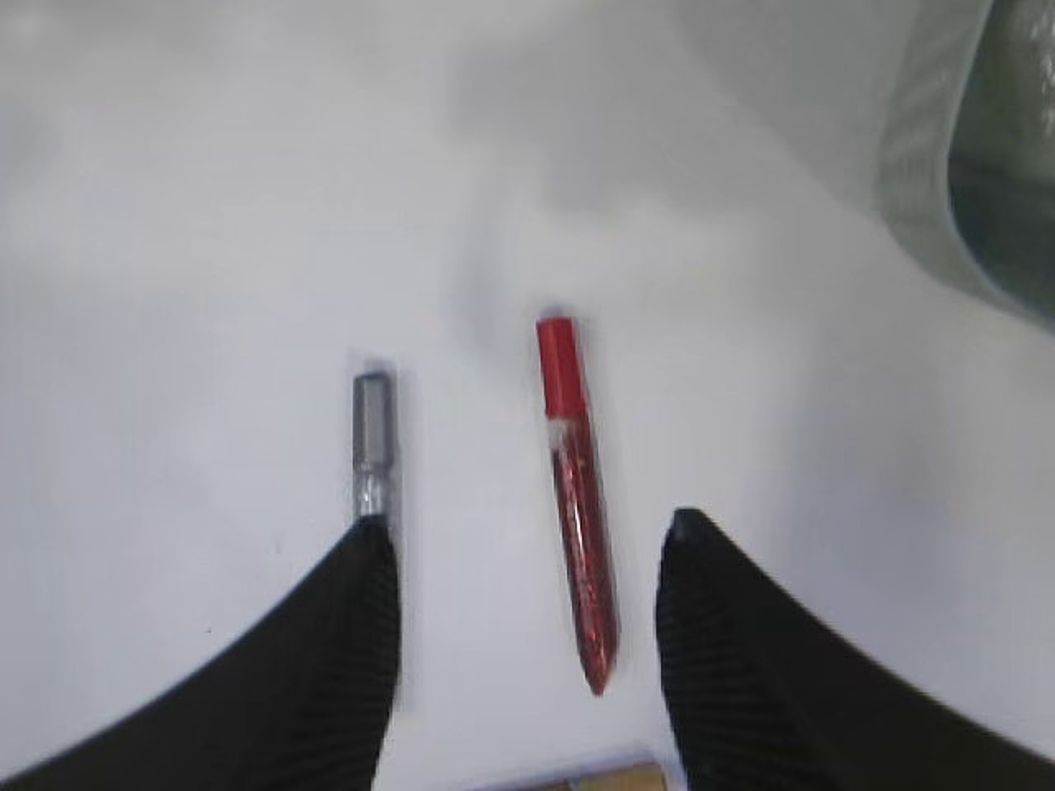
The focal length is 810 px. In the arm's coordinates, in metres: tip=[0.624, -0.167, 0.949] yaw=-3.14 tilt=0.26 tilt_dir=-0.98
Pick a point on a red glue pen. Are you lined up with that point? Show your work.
Red glue pen: at (572, 493)
Going straight down, the gripper lands at: (577, 350)
Gap right in the picture ≈ 0.000 m
Gap up in the picture ≈ -0.046 m
Picture right, in the arm's axes = (cos(yaw), sin(yaw)) = (cos(-3.14), sin(-3.14)) = (-1.000, -0.002)
Picture up, in the arm's axes = (-sin(yaw), cos(yaw)) = (0.002, -1.000)
Move = gap right × picture right + gap up × picture up = 0.000 × (-1.000, -0.002) + (-0.046) × (0.002, -1.000) = (0.000, 0.046) m
Goal = tip + move = (0.624, -0.167) + (0.000, 0.046) = (0.624, -0.121) m
Length of the move = √(0.000² + 0.046²) = 0.046 m
Lined up (within 0.02 m)? 0.046 ≥ 0.02, so no
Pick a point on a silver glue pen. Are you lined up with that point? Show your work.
Silver glue pen: at (371, 444)
Going straight down, the gripper lands at: (577, 350)
Gap right in the picture ≈ -0.067 m
Gap up in the picture ≈ -0.033 m
Picture right, in the arm's axes = (cos(yaw), sin(yaw)) = (cos(-3.14), sin(-3.14)) = (-1.000, -0.002)
Picture up, in the arm's axes = (-sin(yaw), cos(yaw)) = (0.002, -1.000)
Move = gap right × picture right + gap up × picture up = -0.067 × (-1.000, -0.002) + (-0.033) × (0.002, -1.000) = (0.067, 0.033) m
Goal = tip + move = (0.624, -0.167) + (0.067, 0.033) = (0.691, -0.134) m
Length of the move = √(0.067² + 0.033²) = 0.075 m
Lined up (within 0.02 m)? 0.075 ≥ 0.02, so no
